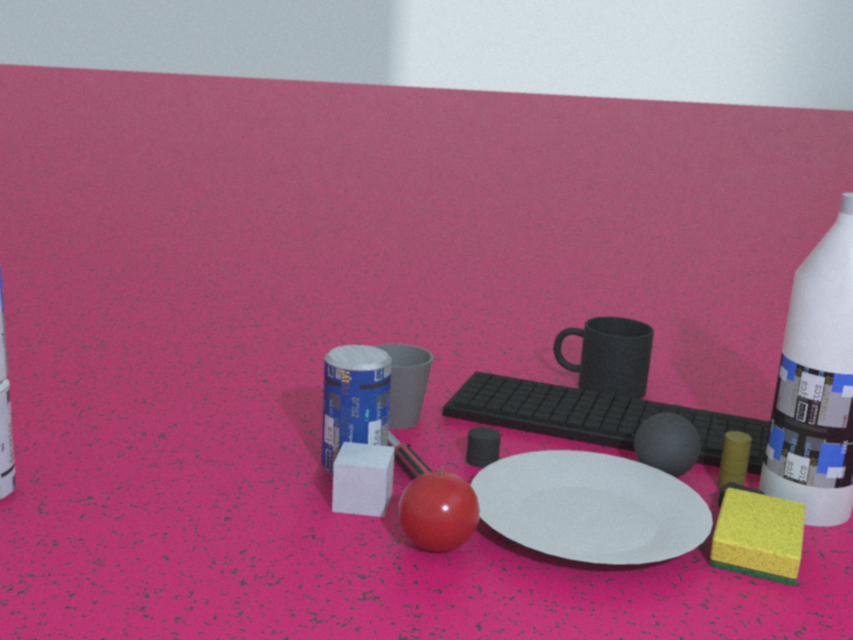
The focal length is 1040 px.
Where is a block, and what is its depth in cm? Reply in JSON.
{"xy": [363, 479], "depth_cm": 95.4}
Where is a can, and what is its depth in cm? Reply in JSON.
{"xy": [355, 399], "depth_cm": 100.1}
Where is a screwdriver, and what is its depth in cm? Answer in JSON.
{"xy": [408, 457], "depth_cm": 104.9}
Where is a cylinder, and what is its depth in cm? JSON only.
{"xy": [482, 447], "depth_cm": 106.8}
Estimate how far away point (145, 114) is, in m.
3.668
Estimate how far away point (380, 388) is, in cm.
100.8
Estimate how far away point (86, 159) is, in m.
2.715
